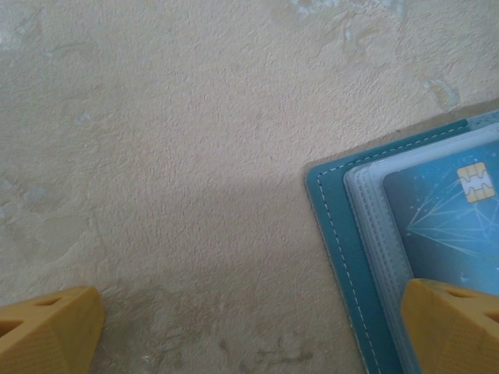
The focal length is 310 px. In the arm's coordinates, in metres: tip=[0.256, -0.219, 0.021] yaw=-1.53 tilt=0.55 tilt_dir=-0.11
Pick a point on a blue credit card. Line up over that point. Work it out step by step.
Blue credit card: at (442, 199)
Going straight down, the gripper lands at: (247, 290)
Offset right in the picture ≈ 0.059 m
Offset up in the picture ≈ 0.030 m
Picture right, in the arm's axes = (cos(yaw), sin(yaw)) = (cos(-1.53), sin(-1.53)) = (0.041, -0.999)
Picture up, in the arm's axes = (-sin(yaw), cos(yaw)) = (0.999, 0.041)
Move = offset right × picture right + offset up × picture up = 0.059 × (0.041, -0.999) + 0.030 × (0.999, 0.041) = (0.032, -0.058) m
Target = tip + move = (0.256, -0.219) + (0.032, -0.058) = (0.288, -0.277) m
Length of the move = √(0.032² + (-0.058)²) = 0.066 m
Lined up to begin with (within 0.02 m)? 0.066 ≥ 0.02, so no
